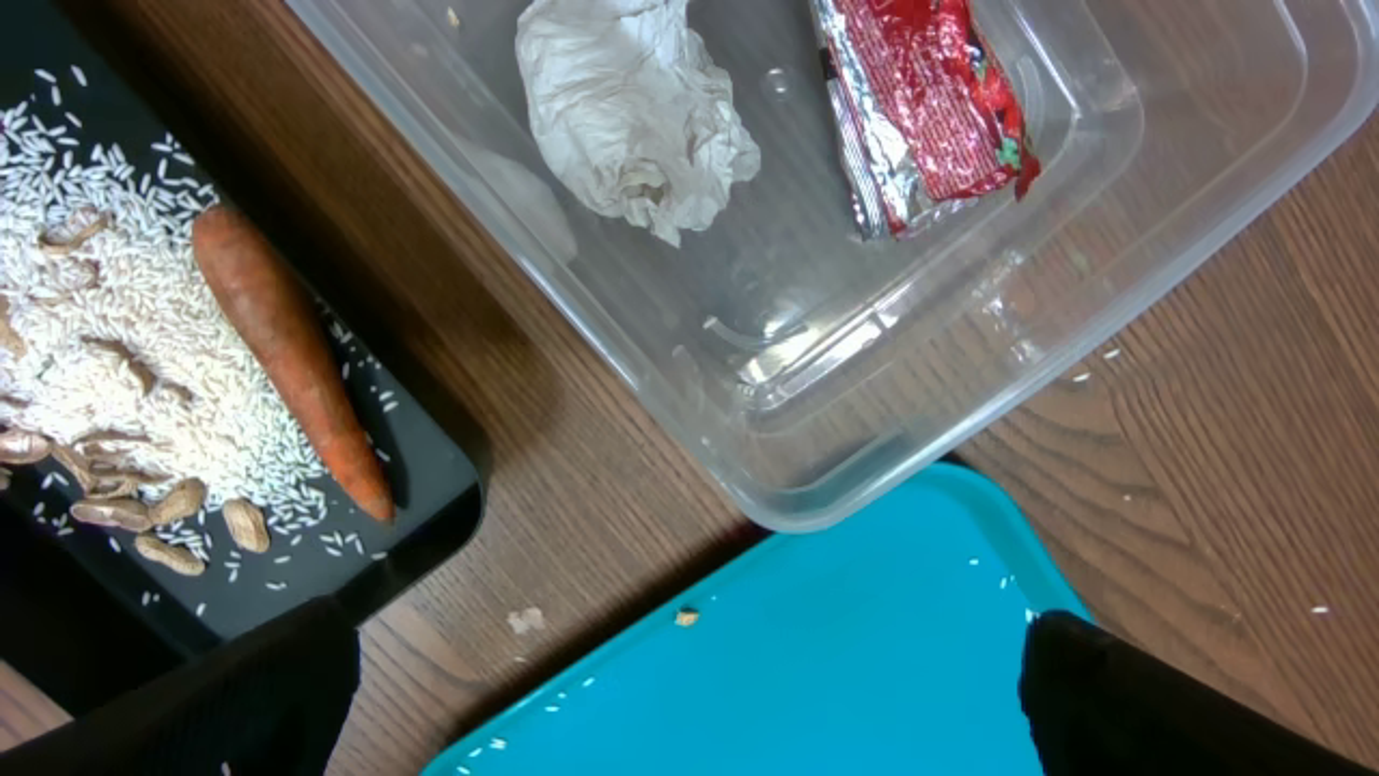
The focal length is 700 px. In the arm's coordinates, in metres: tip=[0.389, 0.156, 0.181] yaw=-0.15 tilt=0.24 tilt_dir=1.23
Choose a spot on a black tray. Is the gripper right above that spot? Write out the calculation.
Black tray: pixel (98, 606)
Spot straight below the gripper: (673, 438)
Gap right in the image ≈ -0.234 m
Gap up in the image ≈ -0.096 m
Image right, in the arm's axes = (cos(yaw), sin(yaw)) = (cos(-0.15), sin(-0.15)) = (0.989, -0.149)
Image up, in the arm's axes = (-sin(yaw), cos(yaw)) = (0.149, 0.989)
Move = gap right × image right + gap up × image up = -0.234 × (0.989, -0.149) + (-0.096) × (0.149, 0.989) = (-0.246, -0.060) m
Target = tip + move = (0.389, 0.156) + (-0.246, -0.060) = (0.143, 0.096) m
Length of the move = √((-0.246)² + (-0.060)²) = 0.253 m
Lined up (within 0.02 m)? 0.253 ≥ 0.02, so no
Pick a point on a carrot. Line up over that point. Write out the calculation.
Carrot: pixel (251, 281)
Spot straight below the gripper: (673, 438)
Gap right in the image ≈ -0.141 m
Gap up in the image ≈ 0.037 m
Image right, in the arm's axes = (cos(yaw), sin(yaw)) = (cos(-0.15), sin(-0.15)) = (0.989, -0.149)
Image up, in the arm's axes = (-sin(yaw), cos(yaw)) = (0.149, 0.989)
Move = gap right × image right + gap up × image up = -0.141 × (0.989, -0.149) + 0.037 × (0.149, 0.989) = (-0.134, 0.058) m
Target = tip + move = (0.389, 0.156) + (-0.134, 0.058) = (0.255, 0.214) m
Length of the move = √((-0.134)² + 0.058²) = 0.146 m
Already lined up (within 0.02 m)? 0.146 ≥ 0.02, so no
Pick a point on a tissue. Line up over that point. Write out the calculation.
Tissue: pixel (643, 141)
Spot straight below the gripper: (673, 438)
Gap right in the image ≈ -0.009 m
Gap up in the image ≈ 0.081 m
Image right, in the arm's axes = (cos(yaw), sin(yaw)) = (cos(-0.15), sin(-0.15)) = (0.989, -0.149)
Image up, in the arm's axes = (-sin(yaw), cos(yaw)) = (0.149, 0.989)
Move = gap right × image right + gap up × image up = -0.009 × (0.989, -0.149) + 0.081 × (0.149, 0.989) = (0.003, 0.081) m
Target = tip + move = (0.389, 0.156) + (0.003, 0.081) = (0.392, 0.237) m
Length of the move = √(0.003² + 0.081²) = 0.081 m
Already lined up (within 0.02 m)? 0.081 ≥ 0.02, so no
